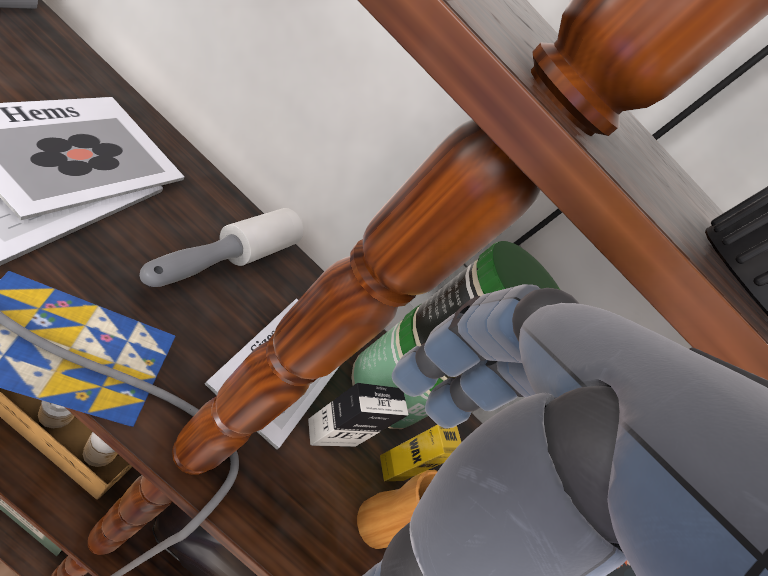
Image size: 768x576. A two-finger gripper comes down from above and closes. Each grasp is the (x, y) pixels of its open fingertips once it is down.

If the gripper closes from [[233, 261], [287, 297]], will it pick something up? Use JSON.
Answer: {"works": false, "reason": "slips"}

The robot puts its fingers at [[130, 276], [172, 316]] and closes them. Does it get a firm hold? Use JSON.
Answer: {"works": false, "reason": "off_balance"}

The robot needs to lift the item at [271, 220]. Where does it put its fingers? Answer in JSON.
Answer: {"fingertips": [[215, 220], [257, 275]]}

